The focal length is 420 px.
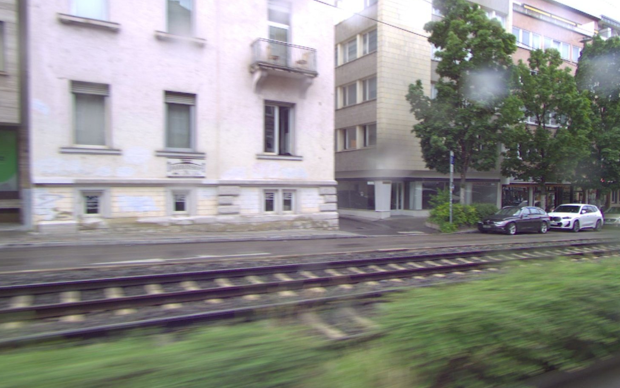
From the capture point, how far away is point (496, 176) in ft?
107

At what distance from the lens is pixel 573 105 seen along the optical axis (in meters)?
25.4

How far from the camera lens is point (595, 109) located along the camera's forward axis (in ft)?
103

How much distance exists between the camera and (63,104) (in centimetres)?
1421

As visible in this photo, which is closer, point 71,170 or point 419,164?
point 71,170

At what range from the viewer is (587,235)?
1820cm

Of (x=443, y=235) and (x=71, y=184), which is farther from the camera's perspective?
(x=443, y=235)

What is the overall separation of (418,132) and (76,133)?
1661 centimetres

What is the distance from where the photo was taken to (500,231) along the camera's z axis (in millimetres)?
21200

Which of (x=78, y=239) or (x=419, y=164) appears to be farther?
(x=419, y=164)

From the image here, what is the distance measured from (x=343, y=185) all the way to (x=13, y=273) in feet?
86.9

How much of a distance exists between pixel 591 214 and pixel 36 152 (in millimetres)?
29125

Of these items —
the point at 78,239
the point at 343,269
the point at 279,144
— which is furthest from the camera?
the point at 279,144

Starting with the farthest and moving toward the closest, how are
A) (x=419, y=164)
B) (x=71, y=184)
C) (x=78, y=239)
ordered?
(x=419, y=164) > (x=71, y=184) > (x=78, y=239)

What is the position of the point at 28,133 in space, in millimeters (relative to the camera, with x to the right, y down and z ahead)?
(-9255, -1891, 13752)

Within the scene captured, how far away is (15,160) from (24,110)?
1966mm

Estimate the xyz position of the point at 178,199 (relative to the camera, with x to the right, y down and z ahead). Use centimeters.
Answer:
(-640, 29, 2040)

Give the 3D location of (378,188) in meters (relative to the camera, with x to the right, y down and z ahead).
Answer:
(4.32, -0.33, 26.63)

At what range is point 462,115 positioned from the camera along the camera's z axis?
22.9 m

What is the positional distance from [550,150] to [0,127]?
28.6 meters

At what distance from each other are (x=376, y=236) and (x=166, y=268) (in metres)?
10.4

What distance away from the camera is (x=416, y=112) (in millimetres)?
23617

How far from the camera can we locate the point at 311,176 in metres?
19.2
